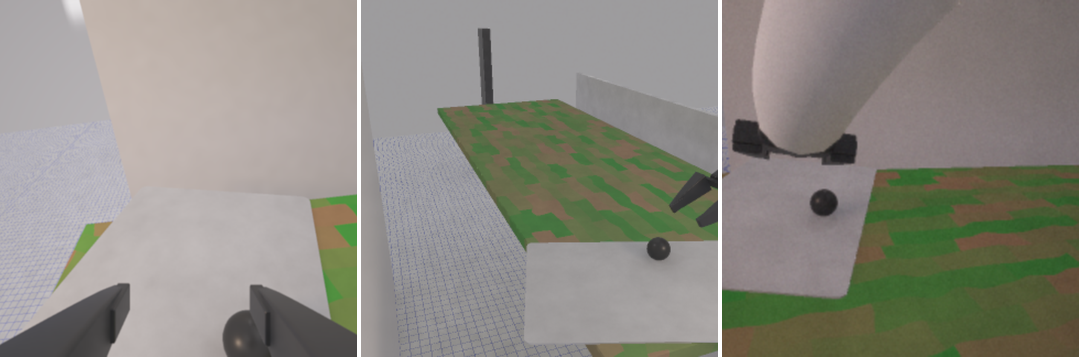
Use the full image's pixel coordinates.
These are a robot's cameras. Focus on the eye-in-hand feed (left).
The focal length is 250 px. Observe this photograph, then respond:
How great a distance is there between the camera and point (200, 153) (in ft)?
2.207

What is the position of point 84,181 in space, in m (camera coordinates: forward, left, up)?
(2.600, 0.957, -0.025)

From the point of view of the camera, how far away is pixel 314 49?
55.3 cm

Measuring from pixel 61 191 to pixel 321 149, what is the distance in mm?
2358

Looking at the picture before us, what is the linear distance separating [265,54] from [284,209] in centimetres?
37.6

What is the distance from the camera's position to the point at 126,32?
0.539 metres

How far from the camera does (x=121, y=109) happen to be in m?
0.617

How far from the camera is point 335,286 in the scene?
9.89 inches

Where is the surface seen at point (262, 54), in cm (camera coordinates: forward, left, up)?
(55.8, -18.5, 27.5)

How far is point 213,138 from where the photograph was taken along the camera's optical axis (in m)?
0.653

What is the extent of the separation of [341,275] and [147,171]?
20.46 inches

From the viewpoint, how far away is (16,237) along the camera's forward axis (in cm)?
191.9

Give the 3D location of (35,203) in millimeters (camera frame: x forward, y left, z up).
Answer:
(2333, 1301, -225)

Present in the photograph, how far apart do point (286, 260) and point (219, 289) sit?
85 millimetres

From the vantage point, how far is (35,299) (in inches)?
55.34

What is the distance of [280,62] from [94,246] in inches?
21.24

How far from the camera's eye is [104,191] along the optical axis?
7.732 feet
